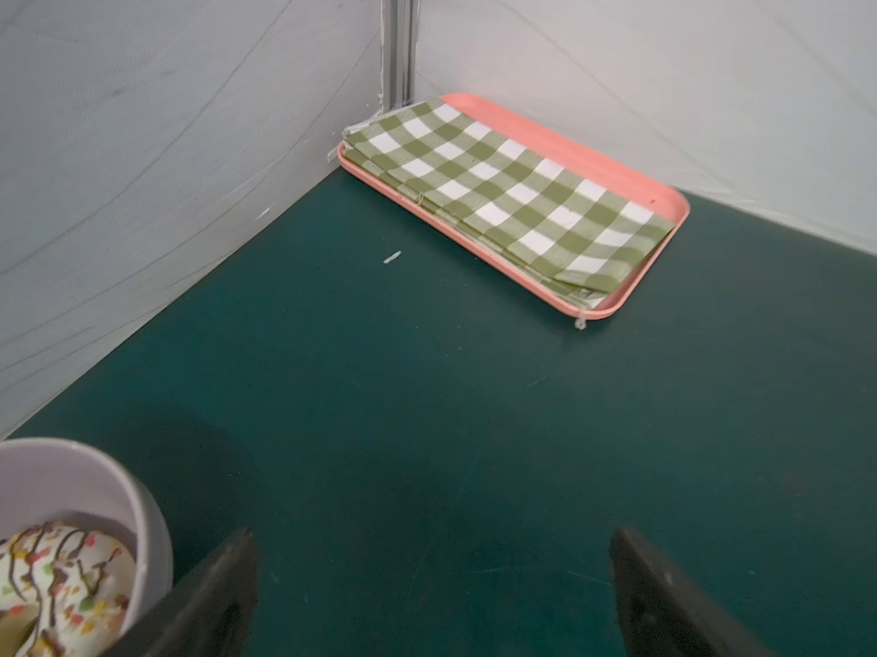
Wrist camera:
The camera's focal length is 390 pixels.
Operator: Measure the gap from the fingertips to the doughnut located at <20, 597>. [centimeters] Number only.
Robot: 16.0
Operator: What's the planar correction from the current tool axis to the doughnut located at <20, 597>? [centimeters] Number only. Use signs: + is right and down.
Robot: -14.9, 5.3
